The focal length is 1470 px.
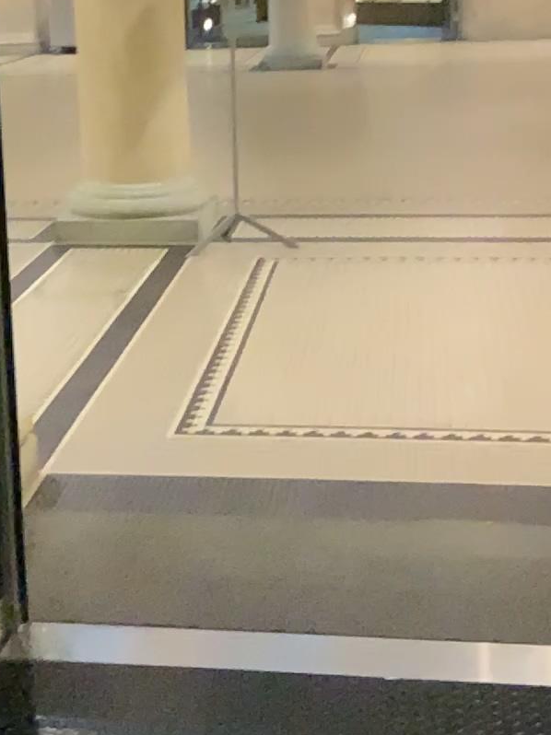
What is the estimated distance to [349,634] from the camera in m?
3.11

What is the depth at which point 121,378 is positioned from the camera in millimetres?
4747

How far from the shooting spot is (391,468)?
4.01m

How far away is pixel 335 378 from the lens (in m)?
4.71

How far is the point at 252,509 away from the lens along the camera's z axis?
3765 mm

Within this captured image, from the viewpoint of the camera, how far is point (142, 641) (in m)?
3.08
